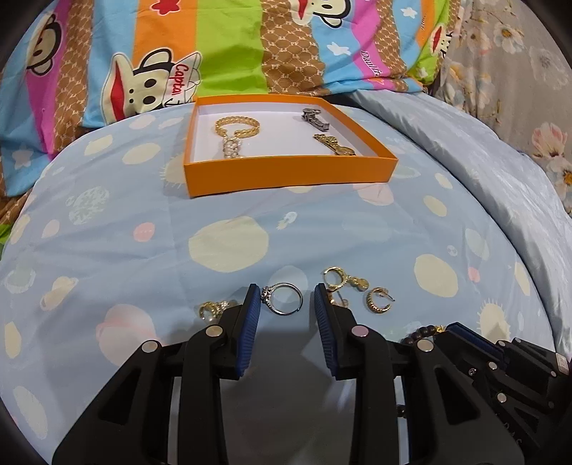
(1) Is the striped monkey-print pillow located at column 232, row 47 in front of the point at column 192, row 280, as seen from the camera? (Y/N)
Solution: N.
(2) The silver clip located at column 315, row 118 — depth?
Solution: 0.299m.
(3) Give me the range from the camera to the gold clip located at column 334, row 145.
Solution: 0.255m.
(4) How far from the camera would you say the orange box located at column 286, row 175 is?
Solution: 0.181m.
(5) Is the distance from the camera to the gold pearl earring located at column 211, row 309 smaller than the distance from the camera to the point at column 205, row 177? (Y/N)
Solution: Y.
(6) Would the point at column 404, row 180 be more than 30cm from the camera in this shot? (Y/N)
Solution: N.
